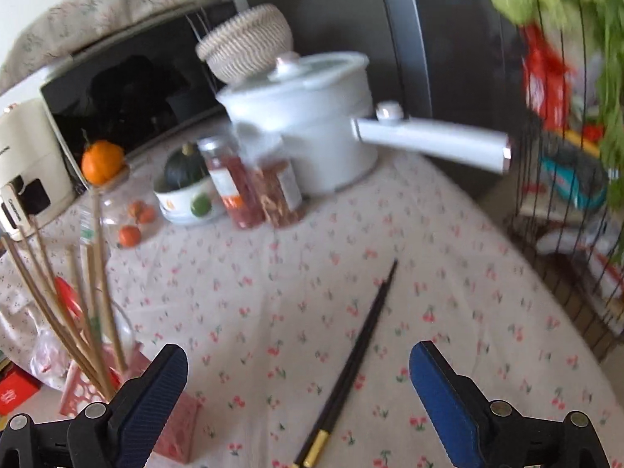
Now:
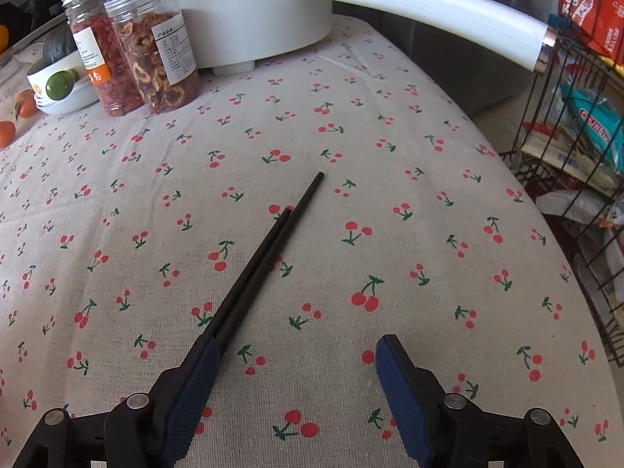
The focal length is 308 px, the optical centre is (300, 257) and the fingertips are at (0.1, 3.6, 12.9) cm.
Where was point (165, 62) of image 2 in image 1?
[286, 196]
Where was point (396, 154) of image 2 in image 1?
[436, 242]
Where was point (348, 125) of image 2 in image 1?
[405, 227]
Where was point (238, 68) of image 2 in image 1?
[326, 193]
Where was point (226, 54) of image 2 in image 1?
[319, 185]
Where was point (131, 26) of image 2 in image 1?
[261, 172]
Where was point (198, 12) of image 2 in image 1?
[298, 158]
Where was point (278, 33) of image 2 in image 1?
[349, 167]
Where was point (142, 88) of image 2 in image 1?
[269, 213]
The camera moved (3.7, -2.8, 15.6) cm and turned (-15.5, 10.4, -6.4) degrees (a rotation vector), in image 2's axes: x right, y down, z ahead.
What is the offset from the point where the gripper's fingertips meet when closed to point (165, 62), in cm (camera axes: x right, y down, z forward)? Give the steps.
In image 1: (286, 196)
Lens distortion: too large to triangulate
Estimated depth: about 19.4 cm
Right of the camera: about -11.0 cm
Down from the camera: about -15.8 cm
Offset = (right, down, depth) - fingertips = (-11.0, -15.8, 19.4) - (0.1, 3.6, 12.9) = (-11.1, -19.4, 6.5) cm
Between the fingers? no
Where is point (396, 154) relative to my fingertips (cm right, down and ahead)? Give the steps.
In image 1: (436, 242)
Lens distortion: too large to triangulate
Estimated depth: about 18.5 cm
Right of the camera: about 6.2 cm
Down from the camera: about -6.6 cm
Offset = (right, down, depth) - fingertips = (6.2, -6.6, 18.5) - (0.1, 3.6, 12.9) = (6.1, -10.2, 5.6) cm
Between the fingers? no
